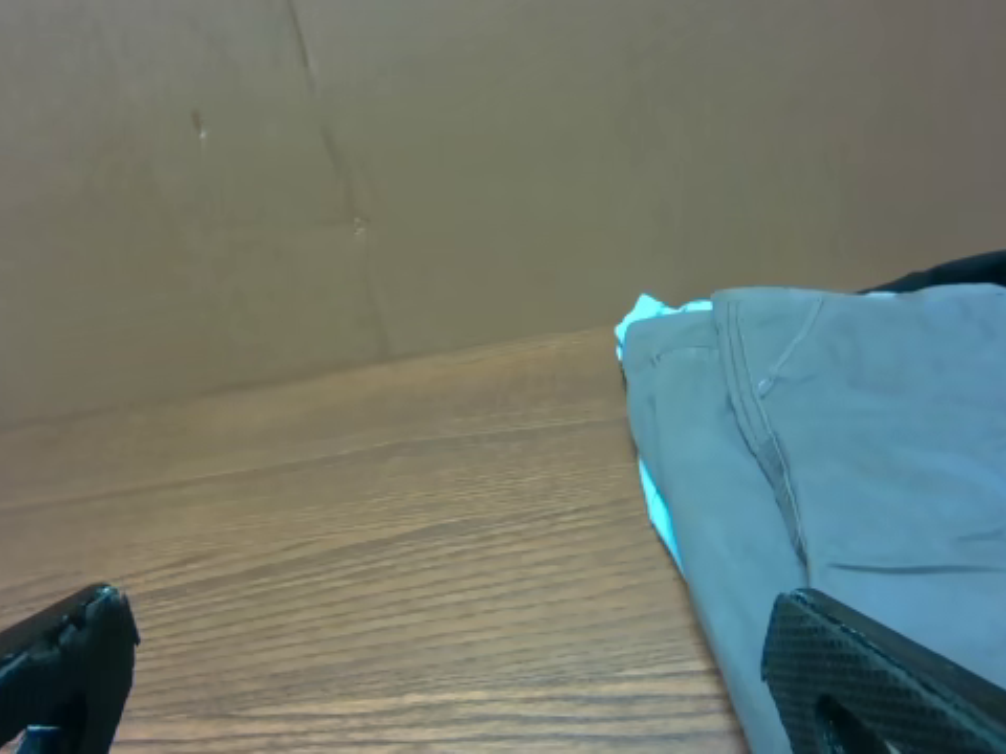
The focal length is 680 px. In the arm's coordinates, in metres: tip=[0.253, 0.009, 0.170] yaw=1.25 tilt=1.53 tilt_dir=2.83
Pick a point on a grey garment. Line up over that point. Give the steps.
Grey garment: at (881, 442)
Spot straight below the gripper: below the picture
Offset right in the picture ≈ 0.177 m
Offset up in the picture ≈ 0.198 m
Picture right, in the arm's axes = (cos(yaw), sin(yaw)) = (cos(1.25), sin(1.25)) = (0.315, 0.949)
Picture up, in the arm's axes = (-sin(yaw), cos(yaw)) = (-0.949, 0.315)
Move = offset right × picture right + offset up × picture up = 0.177 × (0.315, 0.949) + 0.198 × (-0.949, 0.315) = (-0.132, 0.230) m
Goal = tip + move = (0.253, 0.009) + (-0.132, 0.230) = (0.121, 0.239) m
Distance to move = √((-0.132)² + 0.230²) = 0.265 m
Already lined up (within 0.02 m)? 0.265 ≥ 0.02, so no
